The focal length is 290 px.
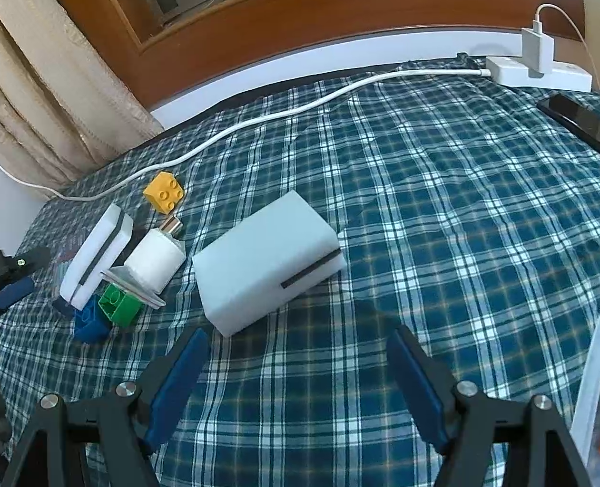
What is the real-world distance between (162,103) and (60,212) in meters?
0.302

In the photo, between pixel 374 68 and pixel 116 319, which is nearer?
pixel 116 319

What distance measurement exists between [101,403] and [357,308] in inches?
5.22

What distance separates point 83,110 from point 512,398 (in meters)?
0.615

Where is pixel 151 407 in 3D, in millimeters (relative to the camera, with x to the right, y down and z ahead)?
(-41, 44, 63)

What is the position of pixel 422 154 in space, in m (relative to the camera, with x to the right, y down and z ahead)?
(0.102, -0.075, 0.223)

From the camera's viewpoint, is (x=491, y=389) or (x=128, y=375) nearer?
(x=491, y=389)

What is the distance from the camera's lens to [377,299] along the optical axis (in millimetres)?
158

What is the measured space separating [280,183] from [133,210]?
194mm

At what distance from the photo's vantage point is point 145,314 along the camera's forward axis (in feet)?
0.670

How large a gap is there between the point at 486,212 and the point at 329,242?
112 millimetres

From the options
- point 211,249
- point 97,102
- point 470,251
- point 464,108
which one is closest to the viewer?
point 470,251

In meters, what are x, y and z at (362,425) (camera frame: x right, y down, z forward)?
(0.030, 0.087, 0.119)

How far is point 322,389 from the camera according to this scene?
0.137 m

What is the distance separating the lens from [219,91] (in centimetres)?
42.3

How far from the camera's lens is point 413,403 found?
0.261ft

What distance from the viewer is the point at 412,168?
214 mm

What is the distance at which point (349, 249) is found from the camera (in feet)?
0.608

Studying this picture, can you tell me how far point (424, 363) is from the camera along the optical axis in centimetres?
8.5

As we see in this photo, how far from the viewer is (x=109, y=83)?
345mm

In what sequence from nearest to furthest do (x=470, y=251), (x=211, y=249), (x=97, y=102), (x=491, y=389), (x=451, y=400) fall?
(x=451, y=400)
(x=491, y=389)
(x=470, y=251)
(x=211, y=249)
(x=97, y=102)

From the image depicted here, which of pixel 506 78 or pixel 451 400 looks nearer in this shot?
pixel 451 400

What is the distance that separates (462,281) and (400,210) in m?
0.067
